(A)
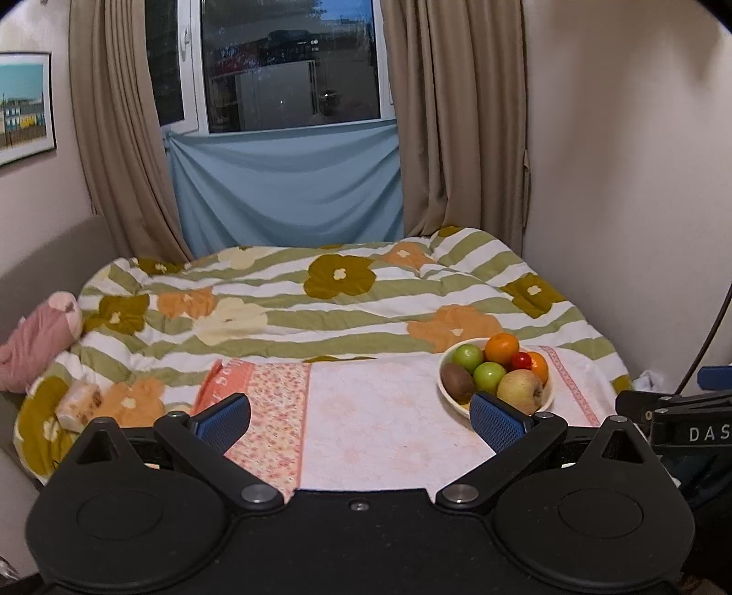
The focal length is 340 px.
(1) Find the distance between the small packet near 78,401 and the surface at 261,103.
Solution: 1.5 m
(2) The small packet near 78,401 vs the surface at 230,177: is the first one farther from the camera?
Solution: nope
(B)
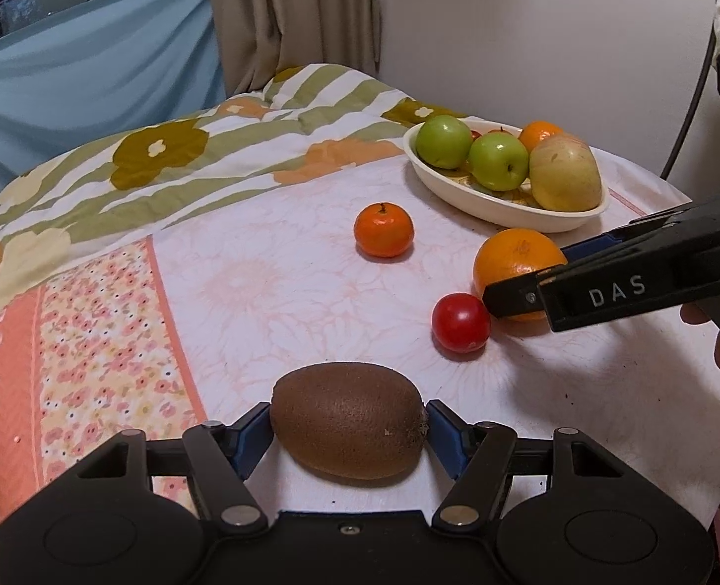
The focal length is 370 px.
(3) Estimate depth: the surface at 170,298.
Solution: 0.2 m
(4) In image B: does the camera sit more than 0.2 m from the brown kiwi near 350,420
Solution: nope
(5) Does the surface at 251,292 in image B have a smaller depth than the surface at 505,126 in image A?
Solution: yep
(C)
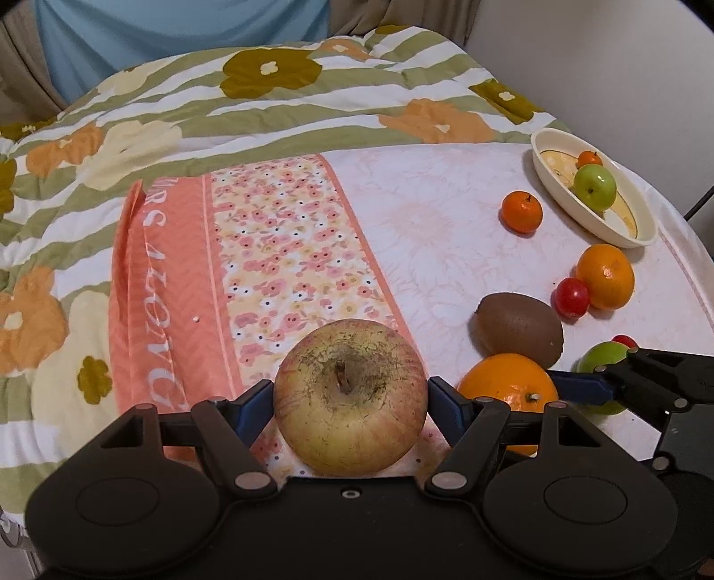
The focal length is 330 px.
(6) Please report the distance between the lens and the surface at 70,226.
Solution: 0.5 m
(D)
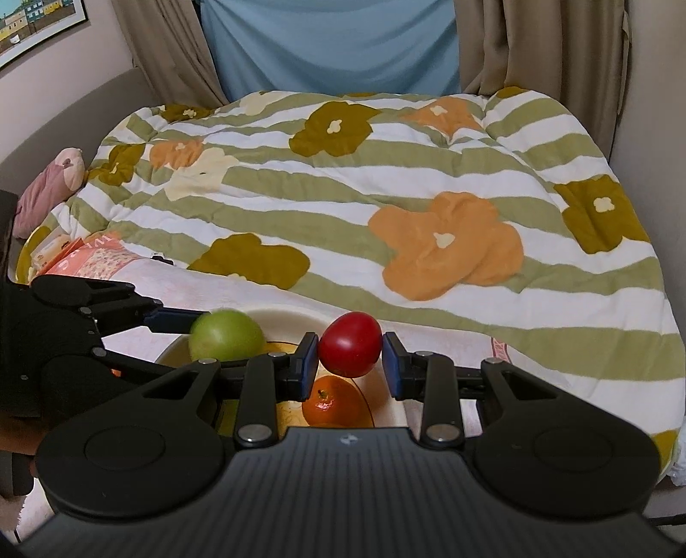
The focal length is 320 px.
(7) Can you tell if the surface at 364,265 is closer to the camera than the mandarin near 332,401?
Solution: nope
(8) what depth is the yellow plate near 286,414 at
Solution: 0.2 m
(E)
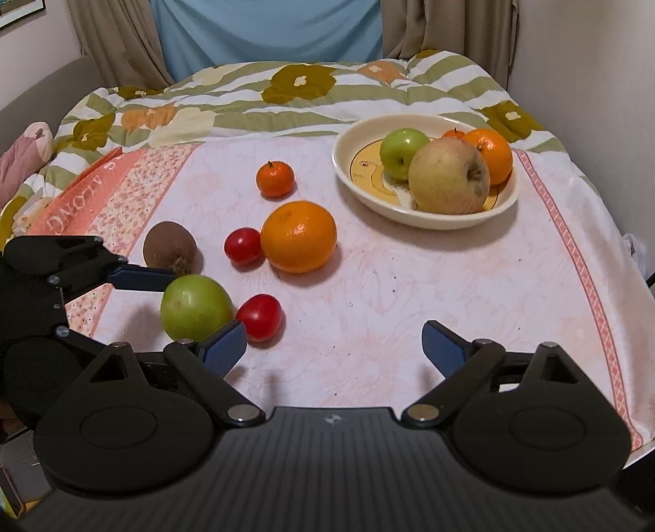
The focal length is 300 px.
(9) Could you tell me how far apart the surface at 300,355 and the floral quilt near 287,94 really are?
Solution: 0.9 m
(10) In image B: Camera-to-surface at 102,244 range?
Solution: 0.6 m
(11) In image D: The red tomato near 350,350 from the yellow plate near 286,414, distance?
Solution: 0.1 m
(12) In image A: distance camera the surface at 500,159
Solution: 1.4 m
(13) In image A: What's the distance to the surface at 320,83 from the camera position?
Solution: 1.3 m
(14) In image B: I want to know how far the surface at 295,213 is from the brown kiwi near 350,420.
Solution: 0.2 m
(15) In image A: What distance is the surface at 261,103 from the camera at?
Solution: 1.4 m
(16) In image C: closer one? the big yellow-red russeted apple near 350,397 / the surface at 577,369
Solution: the big yellow-red russeted apple near 350,397
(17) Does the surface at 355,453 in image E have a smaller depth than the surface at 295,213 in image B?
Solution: yep
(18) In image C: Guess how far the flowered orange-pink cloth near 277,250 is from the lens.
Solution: 0.2 m
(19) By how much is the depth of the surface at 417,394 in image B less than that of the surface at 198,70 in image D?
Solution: 1.0 m
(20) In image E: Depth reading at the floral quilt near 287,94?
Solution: 0.9 m
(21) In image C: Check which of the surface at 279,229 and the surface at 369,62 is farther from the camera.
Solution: the surface at 369,62
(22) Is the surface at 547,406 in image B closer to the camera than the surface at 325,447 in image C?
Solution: nope
